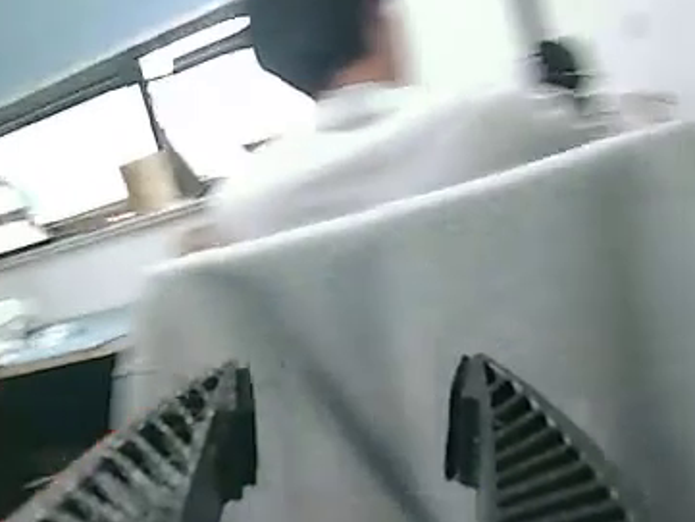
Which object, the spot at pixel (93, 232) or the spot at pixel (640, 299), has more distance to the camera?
spot at pixel (93, 232)
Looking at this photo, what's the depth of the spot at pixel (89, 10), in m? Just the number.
2.60
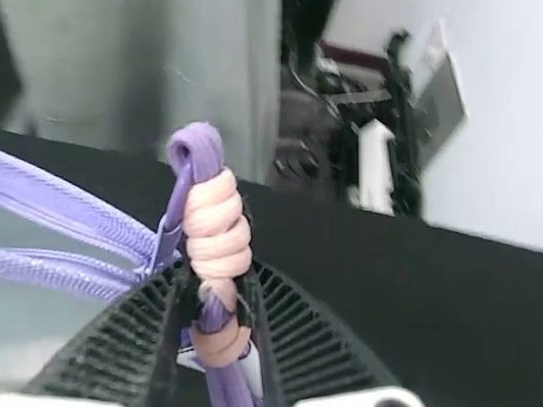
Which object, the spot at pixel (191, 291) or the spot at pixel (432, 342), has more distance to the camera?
spot at pixel (432, 342)
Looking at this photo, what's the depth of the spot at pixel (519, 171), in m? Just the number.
0.82
